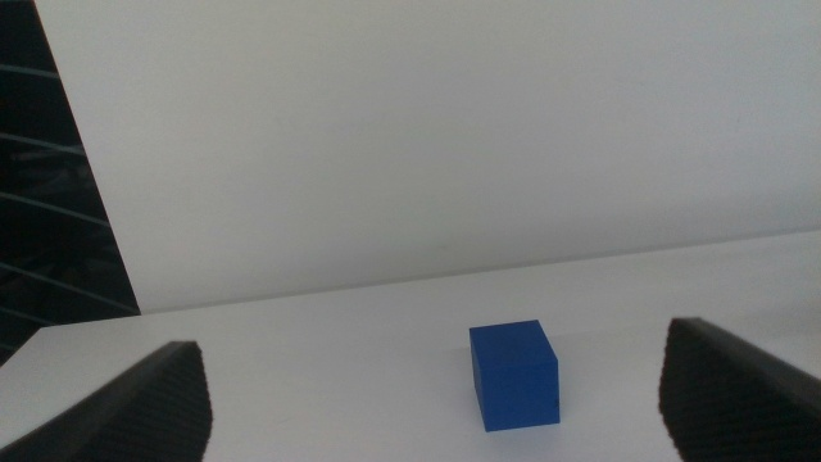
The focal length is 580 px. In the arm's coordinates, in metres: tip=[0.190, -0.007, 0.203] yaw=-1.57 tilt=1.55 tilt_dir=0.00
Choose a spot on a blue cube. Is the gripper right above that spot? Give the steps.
Blue cube: pixel (515, 376)
Spot straight below the gripper: below the picture
Error right in the picture ≈ 0.049 m
Error up in the picture ≈ 0.206 m
Picture right, in the arm's axes = (cos(yaw), sin(yaw)) = (cos(-1.57), sin(-1.57)) = (0.001, -1.000)
Picture up, in the arm's axes = (-sin(yaw), cos(yaw)) = (1.000, 0.001)
Move = error right × picture right + error up × picture up = 0.049 × (0.001, -1.000) + 0.206 × (1.000, 0.001) = (0.206, -0.049) m
Goal = tip + move = (0.190, -0.007) + (0.206, -0.049) = (0.396, -0.056) m
Distance to move = √(0.206² + (-0.049)²) = 0.212 m
Lined up (within 0.02 m)? 0.212 ≥ 0.02, so no
